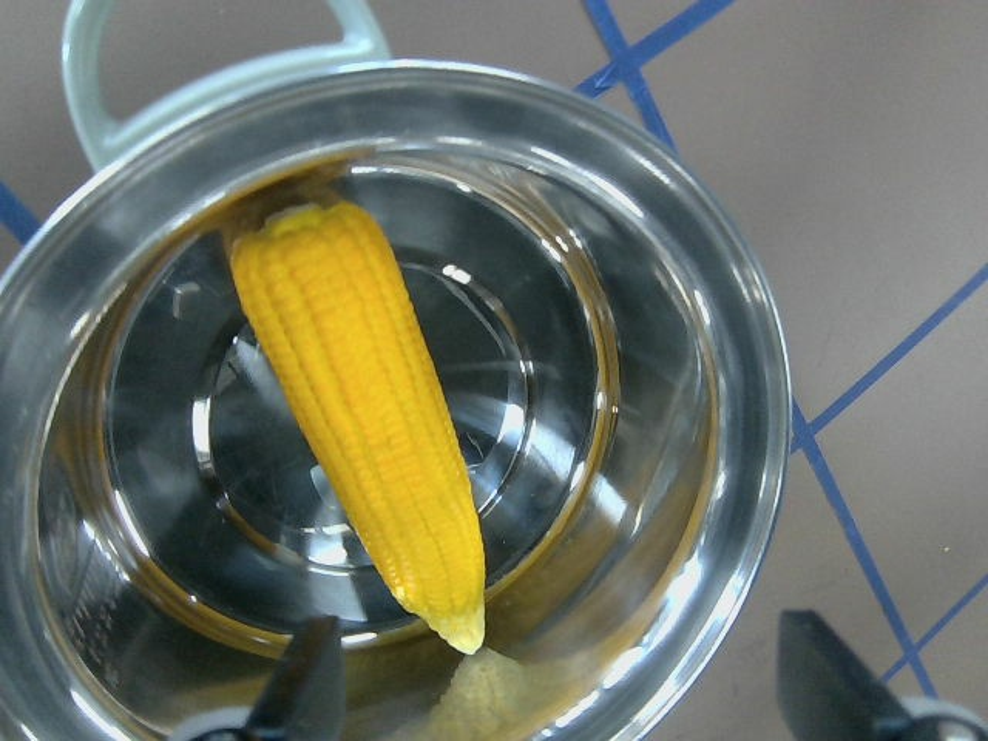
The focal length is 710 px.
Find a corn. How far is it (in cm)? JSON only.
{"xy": [317, 277], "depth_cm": 20.6}
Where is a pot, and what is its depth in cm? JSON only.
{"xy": [592, 300], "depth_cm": 28.6}
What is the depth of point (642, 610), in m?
0.255
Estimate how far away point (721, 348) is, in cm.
22.4
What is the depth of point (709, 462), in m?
0.246
